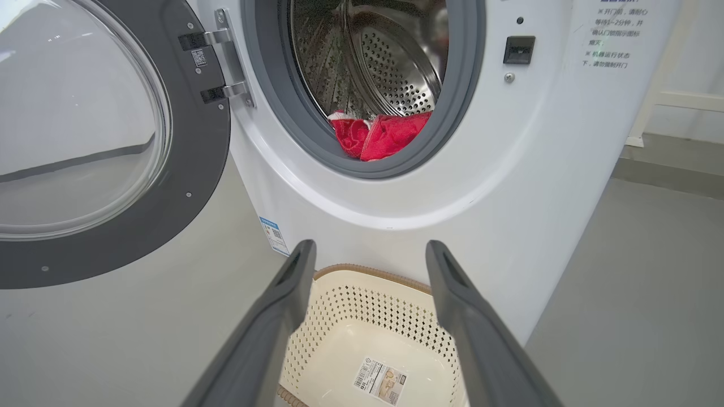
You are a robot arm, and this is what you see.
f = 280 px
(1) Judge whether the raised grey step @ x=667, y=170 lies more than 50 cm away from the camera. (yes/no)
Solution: Yes.
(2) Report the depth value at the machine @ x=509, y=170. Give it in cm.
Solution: 28.1
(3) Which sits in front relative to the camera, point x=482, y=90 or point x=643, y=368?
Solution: point x=482, y=90
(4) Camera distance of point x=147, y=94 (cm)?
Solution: 36.4
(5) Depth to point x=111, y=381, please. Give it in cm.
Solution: 53.1
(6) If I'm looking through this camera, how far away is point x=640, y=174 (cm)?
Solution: 84.5
